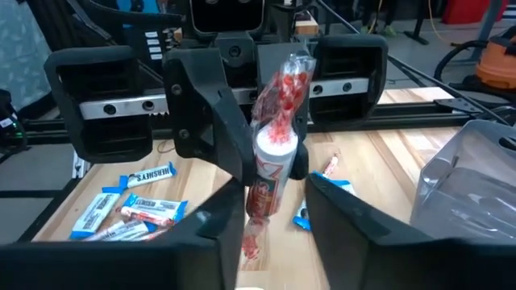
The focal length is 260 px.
the wrapper @ (x=280, y=100) distance from fingertips	0.044 metres
